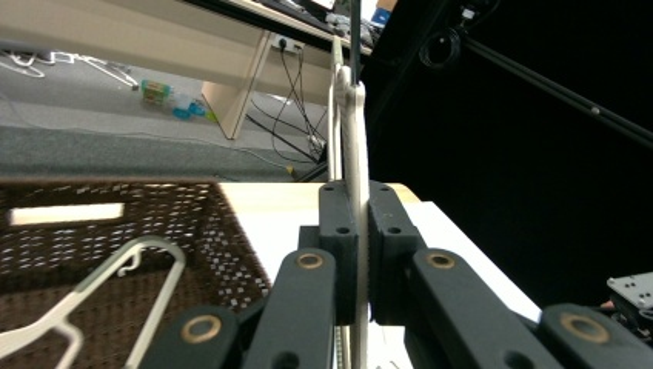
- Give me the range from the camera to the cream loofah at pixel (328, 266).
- not in the image
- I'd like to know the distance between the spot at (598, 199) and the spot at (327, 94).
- approximately 4.5 feet
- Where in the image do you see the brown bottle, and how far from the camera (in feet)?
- no brown bottle visible
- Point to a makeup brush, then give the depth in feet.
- not visible
